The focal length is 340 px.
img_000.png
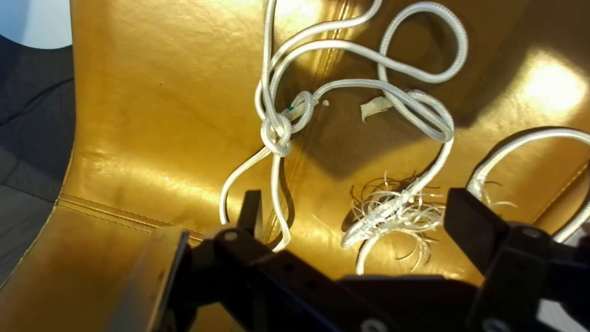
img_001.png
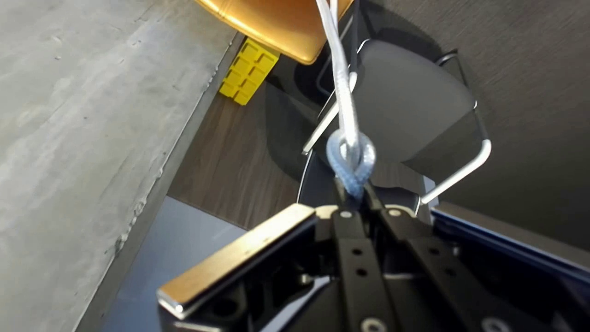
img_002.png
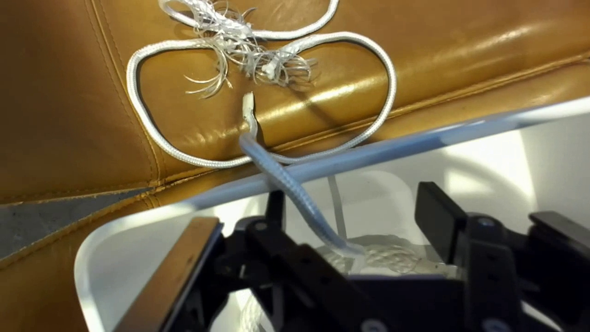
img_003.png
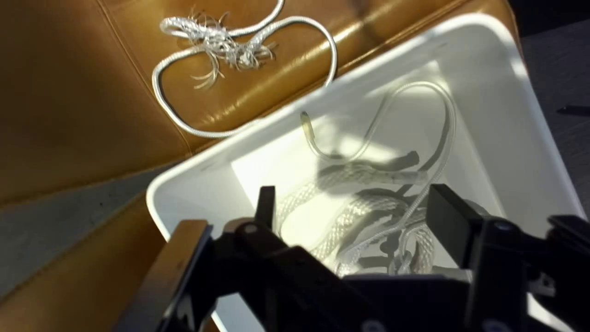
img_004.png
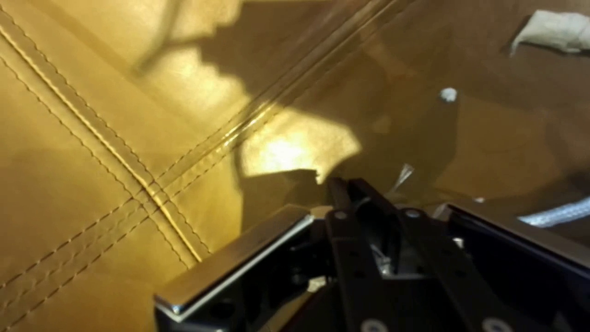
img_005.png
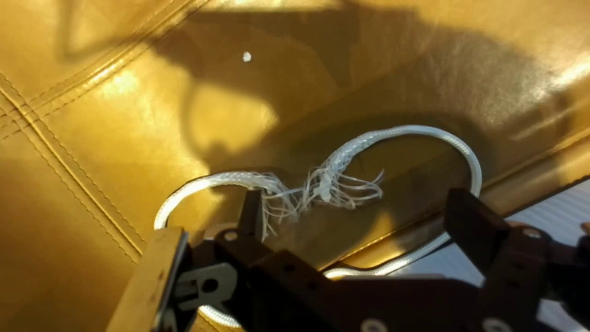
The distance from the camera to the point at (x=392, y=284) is 9 cm.
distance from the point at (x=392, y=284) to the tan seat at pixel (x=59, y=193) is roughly 22 cm
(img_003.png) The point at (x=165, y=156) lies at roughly 39 cm from the camera.
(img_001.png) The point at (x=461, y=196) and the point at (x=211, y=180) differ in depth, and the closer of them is the point at (x=211, y=180).
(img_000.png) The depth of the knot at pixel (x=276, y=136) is 28 cm.
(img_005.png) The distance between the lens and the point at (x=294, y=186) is 24 cm.
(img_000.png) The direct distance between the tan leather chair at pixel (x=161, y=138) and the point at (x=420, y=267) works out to 28 cm.
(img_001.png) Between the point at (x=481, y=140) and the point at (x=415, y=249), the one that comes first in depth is the point at (x=415, y=249).
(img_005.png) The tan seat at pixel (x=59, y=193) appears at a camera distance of 22 cm.
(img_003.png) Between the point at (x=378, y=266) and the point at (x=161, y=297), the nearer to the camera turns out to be the point at (x=161, y=297).
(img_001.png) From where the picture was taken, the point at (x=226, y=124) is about 150 cm away.
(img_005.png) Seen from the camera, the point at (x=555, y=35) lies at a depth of 22 cm.
